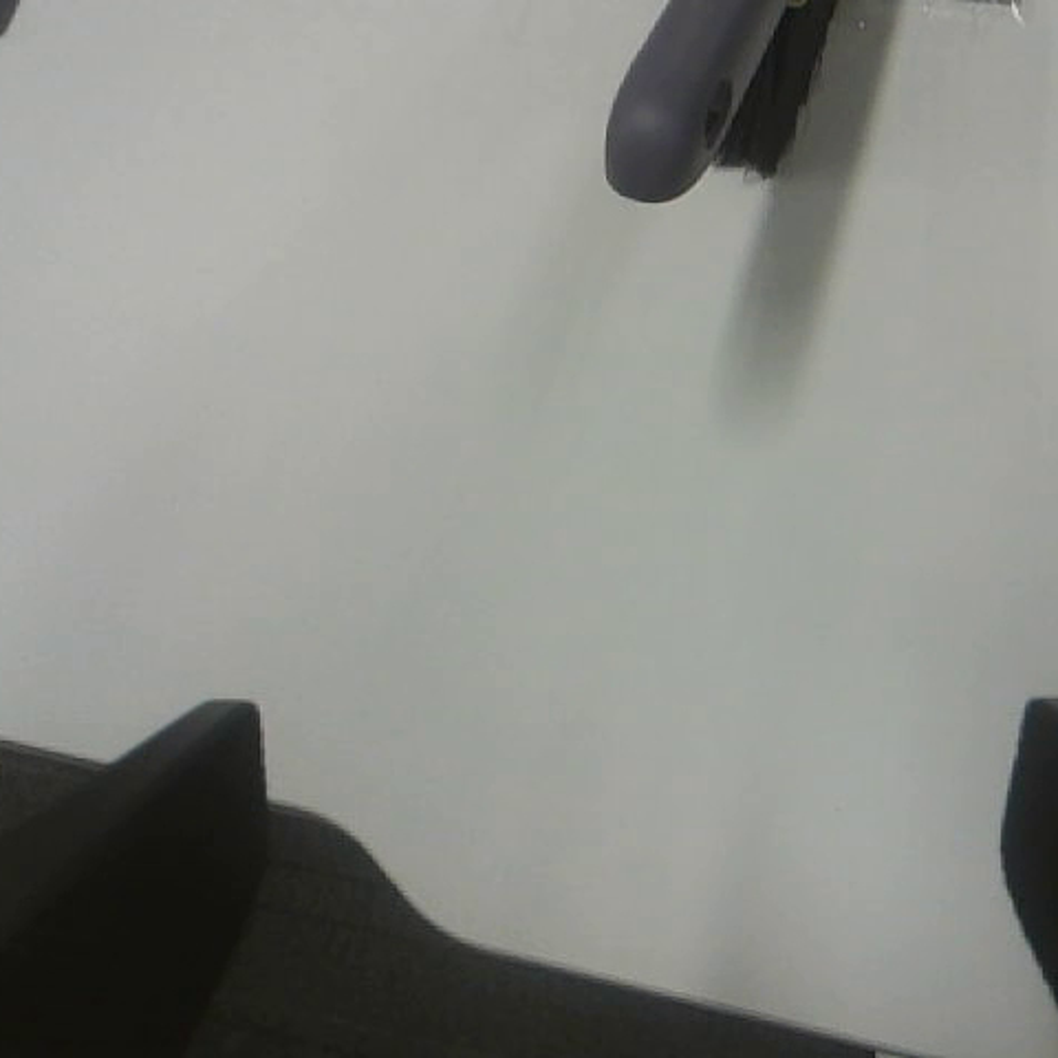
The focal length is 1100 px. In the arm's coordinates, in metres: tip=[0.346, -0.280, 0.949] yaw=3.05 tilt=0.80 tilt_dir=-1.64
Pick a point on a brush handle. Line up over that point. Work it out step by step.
Brush handle: pixel (693, 71)
Going straight down, the gripper lands at: (631, 917)
Offset right in the image ≈ 0.015 m
Offset up in the image ≈ 0.199 m
Image right, in the arm's axes = (cos(yaw), sin(yaw)) = (cos(3.05), sin(3.05)) = (-0.996, 0.091)
Image up, in the arm's axes = (-sin(yaw), cos(yaw)) = (-0.091, -0.996)
Move = offset right × image right + offset up × image up = 0.015 × (-0.996, 0.091) + 0.199 × (-0.091, -0.996) = (-0.033, -0.197) m
New position = tip + move = (0.346, -0.280) + (-0.033, -0.197) = (0.313, -0.477) m
Distance to move = √((-0.033)² + (-0.197)²) = 0.200 m
Lined up before the move (within 0.02 m)? 0.200 ≥ 0.02, so no
